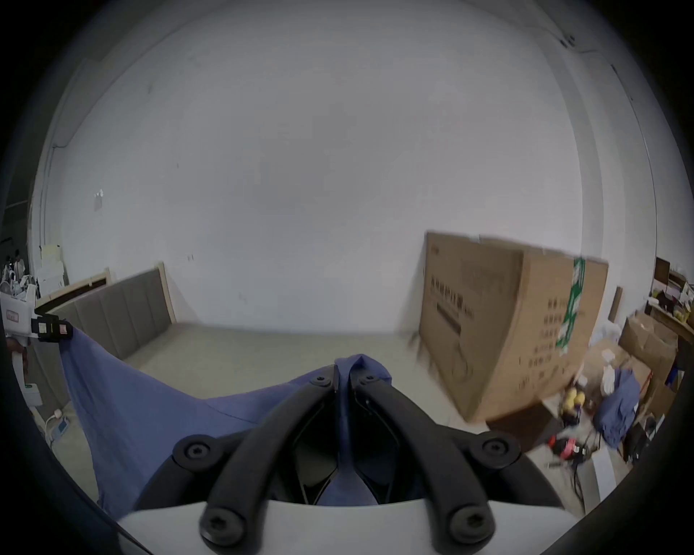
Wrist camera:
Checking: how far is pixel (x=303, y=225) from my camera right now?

35.6 in

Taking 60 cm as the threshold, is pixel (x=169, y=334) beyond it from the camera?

yes

